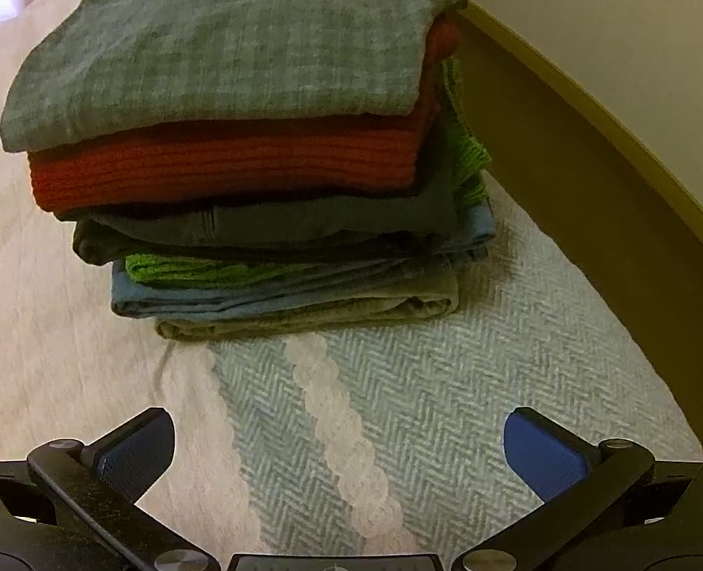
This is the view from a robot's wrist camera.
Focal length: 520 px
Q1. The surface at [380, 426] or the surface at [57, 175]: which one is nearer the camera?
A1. The surface at [57, 175]

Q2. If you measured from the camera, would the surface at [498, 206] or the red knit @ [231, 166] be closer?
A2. The red knit @ [231, 166]

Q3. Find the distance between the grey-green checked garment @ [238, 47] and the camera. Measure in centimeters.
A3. ~27.9 cm

